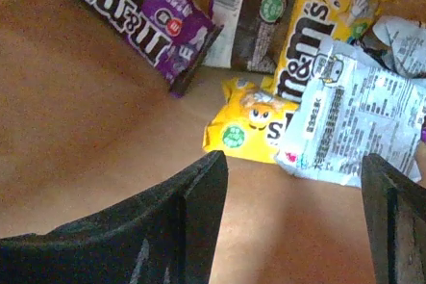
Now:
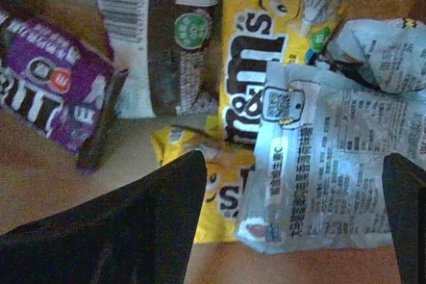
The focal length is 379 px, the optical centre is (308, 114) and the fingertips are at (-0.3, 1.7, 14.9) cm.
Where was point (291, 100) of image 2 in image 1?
[334, 66]
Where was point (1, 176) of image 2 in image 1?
[115, 88]
